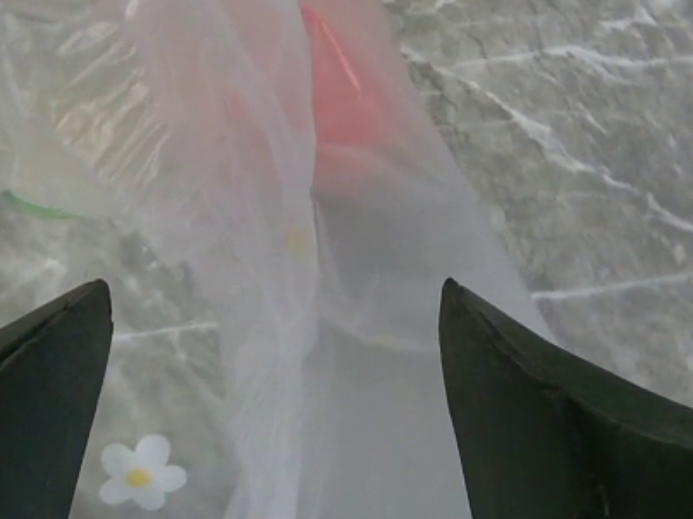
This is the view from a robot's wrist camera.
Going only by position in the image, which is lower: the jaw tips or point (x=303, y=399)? point (x=303, y=399)
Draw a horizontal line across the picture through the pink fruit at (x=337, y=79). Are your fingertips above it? no
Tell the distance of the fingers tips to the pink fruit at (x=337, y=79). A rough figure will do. approximately 13 centimetres
